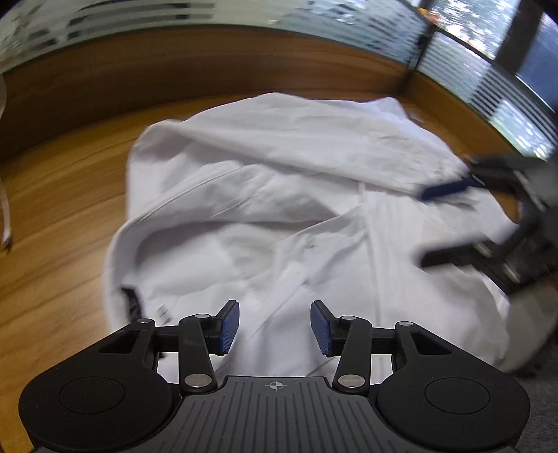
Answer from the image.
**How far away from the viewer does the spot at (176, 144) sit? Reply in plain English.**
The z-distance from the camera to the spot at (176, 144) is 24.8 cm.

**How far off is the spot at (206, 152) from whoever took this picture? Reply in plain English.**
The camera is separated from the spot at (206, 152) by 26.3 cm.

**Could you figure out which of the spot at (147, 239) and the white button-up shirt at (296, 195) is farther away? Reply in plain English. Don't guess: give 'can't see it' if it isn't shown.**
Given the spot at (147, 239) and the white button-up shirt at (296, 195), the farther one from the lens is the white button-up shirt at (296, 195).

